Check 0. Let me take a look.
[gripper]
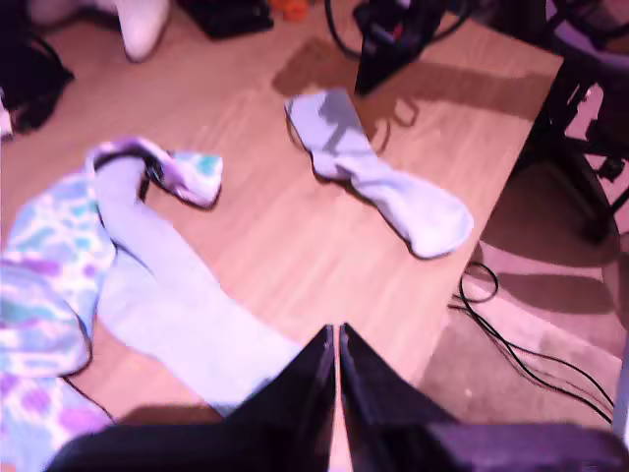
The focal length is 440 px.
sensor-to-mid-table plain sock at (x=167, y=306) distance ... 12.9in
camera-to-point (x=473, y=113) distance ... 20.4in
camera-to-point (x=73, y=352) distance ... 10.8in
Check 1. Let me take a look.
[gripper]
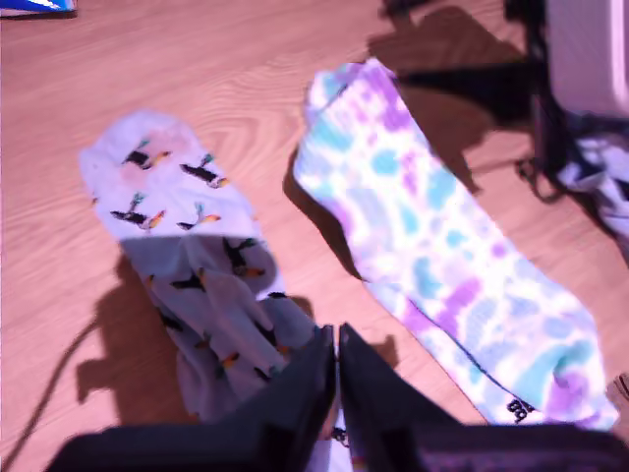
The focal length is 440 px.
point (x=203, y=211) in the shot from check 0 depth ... 15.2in
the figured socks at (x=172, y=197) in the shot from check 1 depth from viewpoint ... 10.4in
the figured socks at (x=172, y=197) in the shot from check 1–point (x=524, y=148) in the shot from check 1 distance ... 10.7in
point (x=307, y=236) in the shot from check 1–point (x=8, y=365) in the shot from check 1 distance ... 7.5in
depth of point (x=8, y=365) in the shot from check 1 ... 9.9in
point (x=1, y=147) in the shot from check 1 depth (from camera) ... 11.5in
